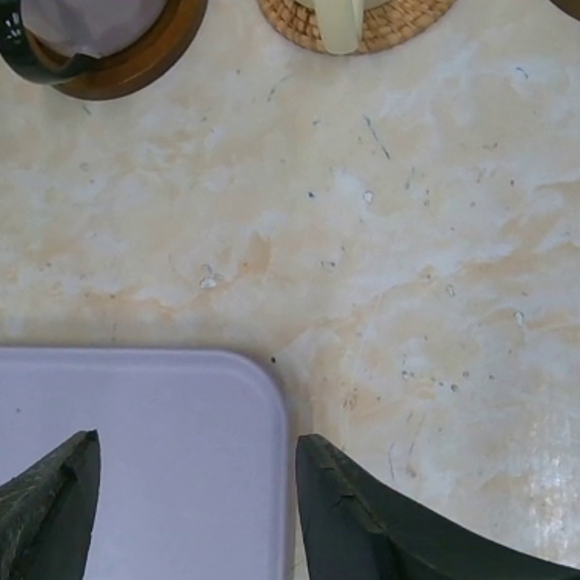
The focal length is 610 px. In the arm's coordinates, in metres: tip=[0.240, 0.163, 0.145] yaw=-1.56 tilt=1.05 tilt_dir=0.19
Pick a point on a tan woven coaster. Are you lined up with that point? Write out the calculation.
Tan woven coaster: at (386, 22)
Where the gripper would land if lowered vertically: (289, 453)
Offset right in the image ≈ 0.051 m
Offset up in the image ≈ 0.194 m
Image right, in the arm's axes = (cos(yaw), sin(yaw)) = (cos(-1.56), sin(-1.56)) = (0.011, -1.000)
Image up, in the arm's axes = (-sin(yaw), cos(yaw)) = (1.000, 0.011)
Move = offset right × image right + offset up × image up = 0.051 × (0.011, -1.000) + 0.194 × (1.000, 0.011) = (0.195, -0.049) m
Target = tip + move = (0.240, 0.163) + (0.195, -0.049) = (0.435, 0.114) m
Length of the move = √(0.195² + (-0.049)²) = 0.201 m
Lined up (within 0.02 m)? 0.201 ≥ 0.02, so no
